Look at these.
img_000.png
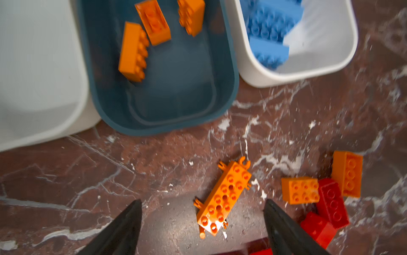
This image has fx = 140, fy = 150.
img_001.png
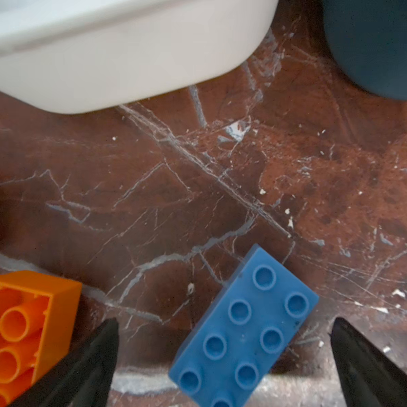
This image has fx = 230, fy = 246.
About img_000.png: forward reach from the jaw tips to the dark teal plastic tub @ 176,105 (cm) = 15.1
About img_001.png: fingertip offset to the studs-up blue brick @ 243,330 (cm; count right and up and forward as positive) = (0.9, 0.1, 0.1)
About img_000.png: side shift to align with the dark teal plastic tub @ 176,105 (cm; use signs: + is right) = -3.8
